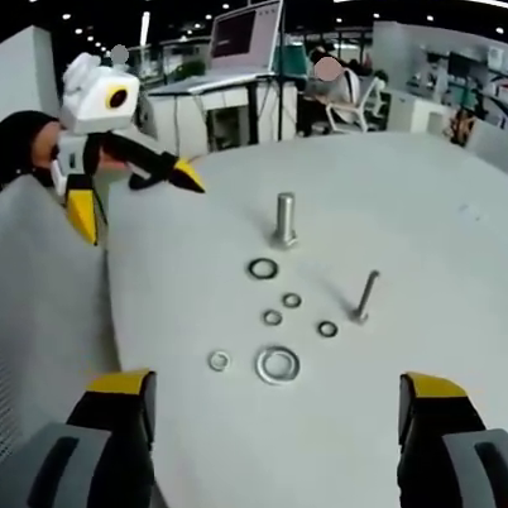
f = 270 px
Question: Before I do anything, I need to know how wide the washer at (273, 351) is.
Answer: About 3.7 cm, judging by the image.

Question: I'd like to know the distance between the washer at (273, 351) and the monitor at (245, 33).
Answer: roughly 86.2 cm

